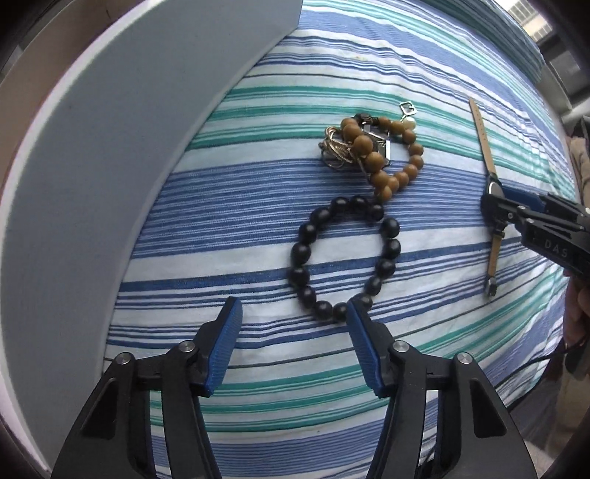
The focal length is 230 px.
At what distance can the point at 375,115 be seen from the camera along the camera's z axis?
14.3cm

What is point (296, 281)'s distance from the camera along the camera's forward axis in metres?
0.12

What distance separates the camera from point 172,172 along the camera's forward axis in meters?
0.12

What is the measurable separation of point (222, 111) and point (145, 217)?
0.09m

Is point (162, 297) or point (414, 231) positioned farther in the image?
point (414, 231)

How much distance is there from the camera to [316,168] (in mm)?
135

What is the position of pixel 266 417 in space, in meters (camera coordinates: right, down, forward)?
(-0.018, 0.120, 0.123)

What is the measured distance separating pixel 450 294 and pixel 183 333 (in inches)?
7.51

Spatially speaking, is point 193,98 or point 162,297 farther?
point 162,297

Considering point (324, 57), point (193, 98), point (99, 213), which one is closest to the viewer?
point (99, 213)

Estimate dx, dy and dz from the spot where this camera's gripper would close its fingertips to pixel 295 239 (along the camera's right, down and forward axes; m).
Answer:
(0.002, -0.037, 0.001)

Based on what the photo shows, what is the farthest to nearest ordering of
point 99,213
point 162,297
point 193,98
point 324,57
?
point 324,57, point 162,297, point 193,98, point 99,213

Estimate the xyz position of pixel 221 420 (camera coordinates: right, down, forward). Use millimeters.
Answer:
(-50, 124, 119)

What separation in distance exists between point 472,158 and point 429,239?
0.11 meters

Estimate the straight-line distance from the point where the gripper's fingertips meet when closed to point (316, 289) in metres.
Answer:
0.02

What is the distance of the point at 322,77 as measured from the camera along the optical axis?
0.14 m

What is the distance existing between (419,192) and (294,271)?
0.11 metres

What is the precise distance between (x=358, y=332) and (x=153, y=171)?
132 millimetres

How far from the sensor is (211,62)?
0.09 m

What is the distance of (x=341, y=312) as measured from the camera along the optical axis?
0.12 meters

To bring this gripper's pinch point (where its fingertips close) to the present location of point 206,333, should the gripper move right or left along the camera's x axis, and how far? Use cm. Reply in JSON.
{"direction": "left", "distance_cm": 3.5}

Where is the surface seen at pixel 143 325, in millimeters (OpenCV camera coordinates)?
(-95, 53, 117)

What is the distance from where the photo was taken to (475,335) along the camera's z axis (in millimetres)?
147

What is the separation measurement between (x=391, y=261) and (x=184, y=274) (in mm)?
124

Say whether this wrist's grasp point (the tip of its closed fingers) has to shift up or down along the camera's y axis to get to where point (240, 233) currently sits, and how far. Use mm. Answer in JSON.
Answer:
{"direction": "up", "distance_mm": 41}

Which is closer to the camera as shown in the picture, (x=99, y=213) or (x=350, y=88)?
(x=99, y=213)

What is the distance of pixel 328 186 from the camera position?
13.5 centimetres
